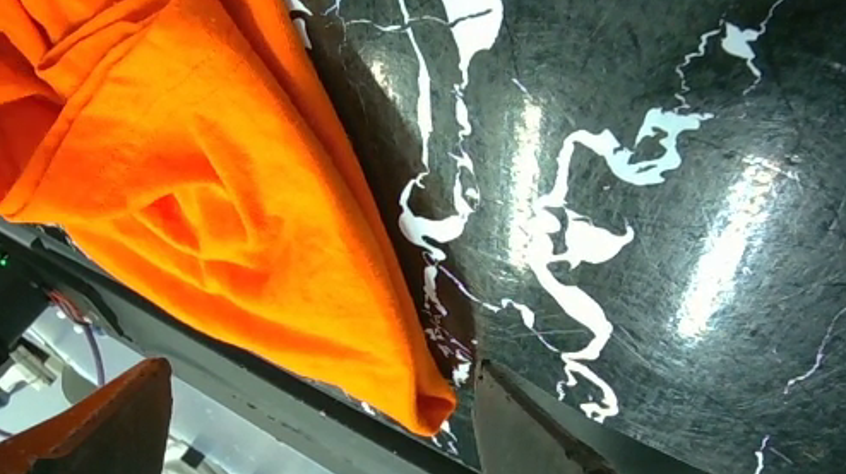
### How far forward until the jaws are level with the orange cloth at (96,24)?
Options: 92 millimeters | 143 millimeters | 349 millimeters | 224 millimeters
92 millimeters

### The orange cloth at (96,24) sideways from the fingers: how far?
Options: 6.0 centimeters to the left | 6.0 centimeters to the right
6.0 centimeters to the left

